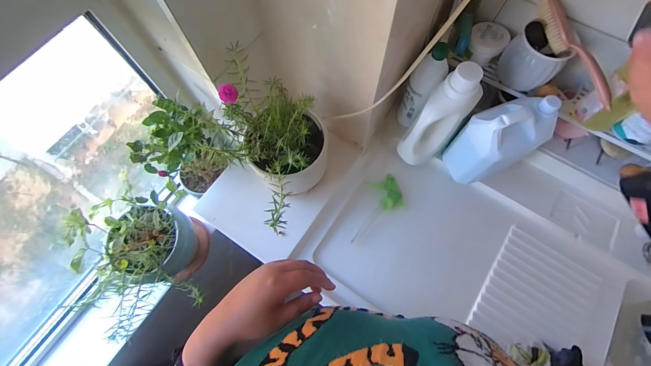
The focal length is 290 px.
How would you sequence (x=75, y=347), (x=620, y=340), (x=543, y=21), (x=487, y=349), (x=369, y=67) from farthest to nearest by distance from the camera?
(x=75, y=347) > (x=620, y=340) > (x=543, y=21) > (x=369, y=67) > (x=487, y=349)

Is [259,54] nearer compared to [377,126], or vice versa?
[259,54]

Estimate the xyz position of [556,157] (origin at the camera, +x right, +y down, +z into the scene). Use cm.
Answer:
(54.3, -5.9, 68.0)

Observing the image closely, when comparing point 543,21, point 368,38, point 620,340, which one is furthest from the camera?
point 620,340

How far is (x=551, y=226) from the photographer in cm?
67.6

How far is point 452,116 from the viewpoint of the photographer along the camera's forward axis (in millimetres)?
558

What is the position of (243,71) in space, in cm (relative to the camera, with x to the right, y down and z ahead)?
(-13.4, -18.1, 47.1)

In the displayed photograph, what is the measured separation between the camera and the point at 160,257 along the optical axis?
655mm

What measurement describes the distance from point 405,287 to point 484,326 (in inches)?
6.82

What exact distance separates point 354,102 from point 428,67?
17.6 centimetres

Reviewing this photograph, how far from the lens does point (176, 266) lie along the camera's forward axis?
67.0cm

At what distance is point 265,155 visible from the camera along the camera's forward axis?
528mm

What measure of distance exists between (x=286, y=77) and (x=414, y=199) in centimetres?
40.6

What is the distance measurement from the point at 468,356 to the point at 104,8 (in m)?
0.67

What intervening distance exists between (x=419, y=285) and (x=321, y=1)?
0.57 meters

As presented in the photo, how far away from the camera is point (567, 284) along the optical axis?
25.34 inches

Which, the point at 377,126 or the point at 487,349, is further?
the point at 377,126

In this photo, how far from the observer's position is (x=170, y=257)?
657 millimetres

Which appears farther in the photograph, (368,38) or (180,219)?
(180,219)

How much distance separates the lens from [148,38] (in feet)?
1.71

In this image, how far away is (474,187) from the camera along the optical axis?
2.295 feet

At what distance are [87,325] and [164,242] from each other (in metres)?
0.36

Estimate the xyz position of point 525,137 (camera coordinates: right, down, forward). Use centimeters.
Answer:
(37.6, -8.5, 54.3)
